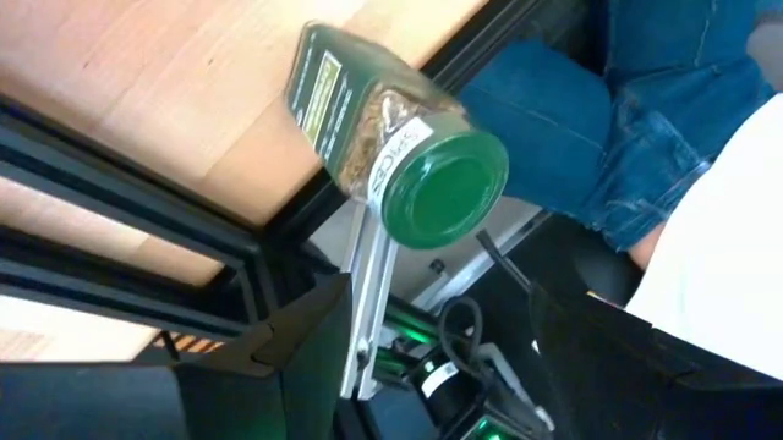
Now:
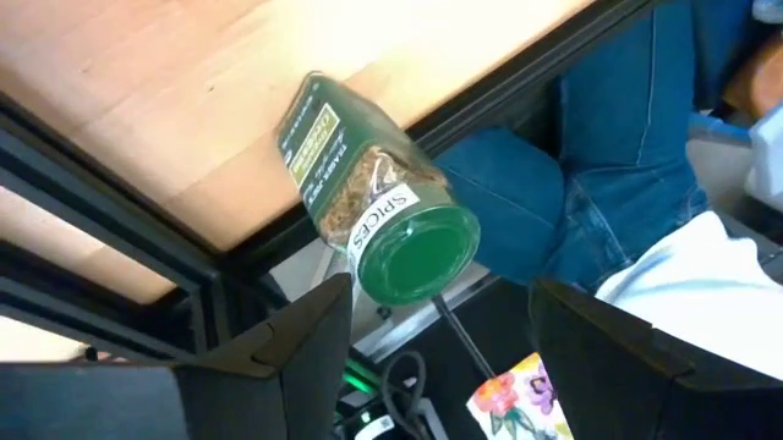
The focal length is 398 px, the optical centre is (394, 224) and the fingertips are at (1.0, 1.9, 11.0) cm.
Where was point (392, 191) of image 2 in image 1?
[403, 128]
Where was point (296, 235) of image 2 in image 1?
[328, 197]
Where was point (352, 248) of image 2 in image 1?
[373, 196]
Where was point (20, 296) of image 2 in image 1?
[80, 290]
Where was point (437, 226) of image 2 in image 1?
[456, 158]
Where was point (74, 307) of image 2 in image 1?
[133, 295]
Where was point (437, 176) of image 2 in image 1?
[453, 106]
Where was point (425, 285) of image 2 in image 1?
[456, 224]
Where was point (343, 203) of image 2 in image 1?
[357, 152]
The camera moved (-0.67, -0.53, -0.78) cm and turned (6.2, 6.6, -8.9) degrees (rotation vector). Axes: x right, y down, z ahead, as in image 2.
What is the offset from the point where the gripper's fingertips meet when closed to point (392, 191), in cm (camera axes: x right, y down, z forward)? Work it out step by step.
Match in image 1: (403, 128)
Lens distortion: small
With the camera's turn undone = (403, 128) rotated by (-6.2, -6.6, 8.9) degrees = (369, 171)
Parallax in x = 369 - 392 = -23 px
Pixels from centre = 369 - 394 = -25 px
Depth = (focal length · move right - pixels from centre · move ahead) / parallax = (398 · (-0.67) - (-25) · (-0.78)) / (-23) = (-266.66 - 19.5) / (-23) = -286.16 / (-23) = 12.4 cm
Right of the camera = (x - centre x) · depth / focal length = (392 - 394) · 12.4 / 398 = -0.1 cm
Down from the camera = (y - centre y) · depth / focal length = (191 - 224) · 12.4 / 398 = -1.0 cm
Offset = (right, down, depth) - fingertips = (-0.1, -1.0, 12.4) - (1.0, 1.9, 11.0) = (-1.1, -2.9, 1.4) cm
Between the fingers? no
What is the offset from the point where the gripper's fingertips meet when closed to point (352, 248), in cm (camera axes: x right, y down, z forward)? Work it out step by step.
Match in image 1: (373, 196)
Lens distortion: small
With the camera's turn undone = (373, 196) rotated by (-6.2, -6.6, 8.9) degrees = (328, 232)
Parallax in x = 328 - 352 = -24 px
Pixels from centre = 328 - 394 = -66 px
Depth = (focal length · move right - pixels from centre · move ahead) / parallax = (398 · (-0.67) - (-66) · (-0.78)) / (-24) = (-266.66 - 51.48) / (-24) = -318.14 / (-24) = 13.3 cm
Right of the camera = (x - centre x) · depth / focal length = (352 - 394) · 13.3 / 398 = -1.4 cm
Down from the camera = (y - centre y) · depth / focal length = (248 - 224) · 13.3 / 398 = 0.8 cm
Offset = (right, down, depth) - fingertips = (-1.4, 0.8, 13.3) - (1.0, 1.9, 11.0) = (-2.4, -1.1, 2.3) cm
Between the fingers? no
